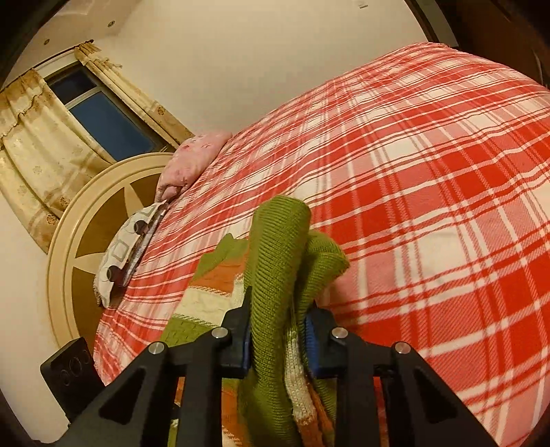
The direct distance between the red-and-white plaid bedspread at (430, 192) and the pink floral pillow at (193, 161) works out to 114 cm.
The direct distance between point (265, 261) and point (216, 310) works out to 11 cm.
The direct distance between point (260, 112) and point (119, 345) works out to 183 cm.
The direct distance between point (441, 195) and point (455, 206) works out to 2 cm.
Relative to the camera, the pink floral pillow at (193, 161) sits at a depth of 106 cm.
